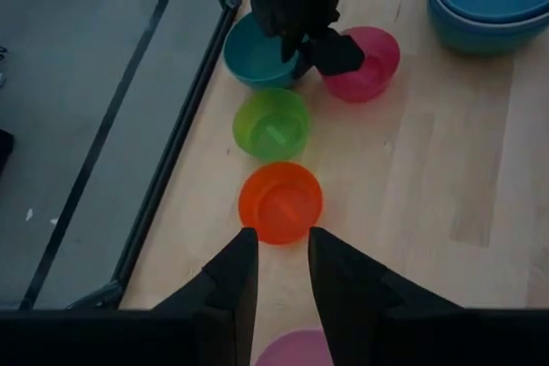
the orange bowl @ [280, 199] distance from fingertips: 38.9 cm
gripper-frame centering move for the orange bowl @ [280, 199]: right 2.4 cm, then down 13.4 cm
